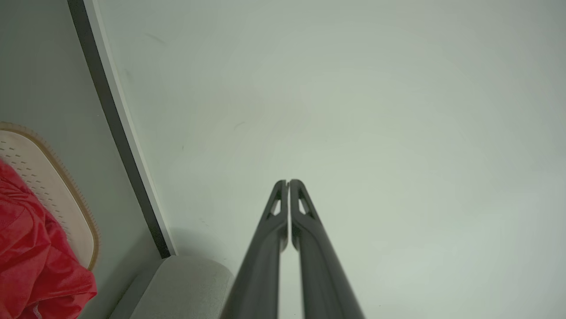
Looking at point <391, 98> and point <384, 300>, the camera sits closer to point <391, 98>.
Point <66, 23> lies at roughly 448 millimetres from the camera.
Measured from the camera, point <257, 52> is 502 millimetres away.
